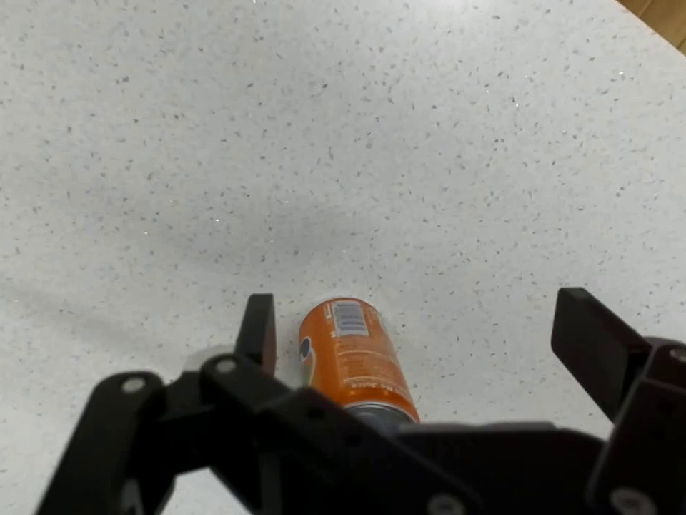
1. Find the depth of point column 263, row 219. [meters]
Estimated at 0.306 m.
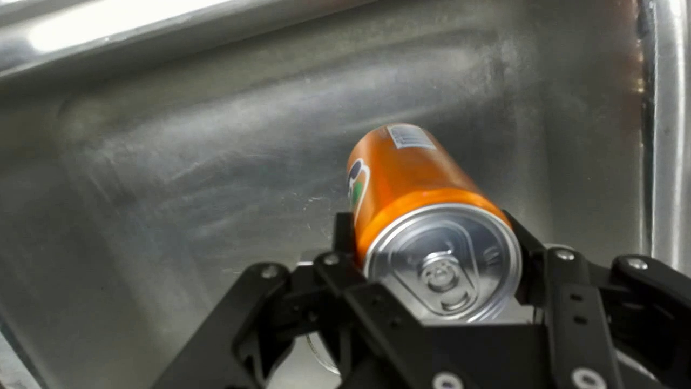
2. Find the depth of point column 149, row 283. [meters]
Estimated at 0.344 m.
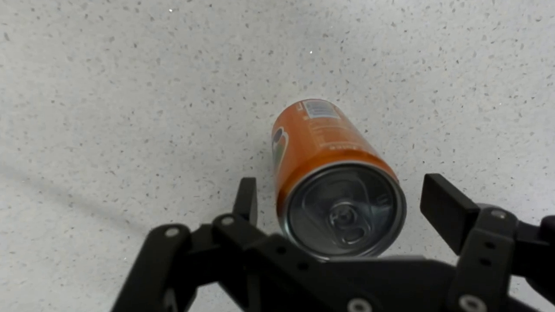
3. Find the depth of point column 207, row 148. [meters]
Estimated at 0.230 m.
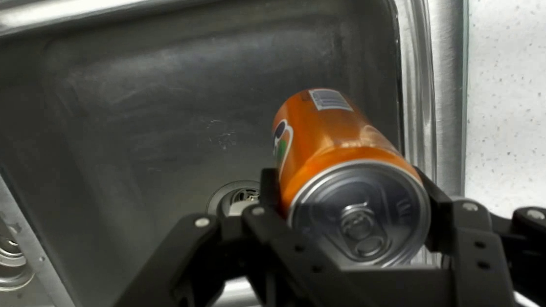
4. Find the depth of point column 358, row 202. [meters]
Estimated at 0.137 m.
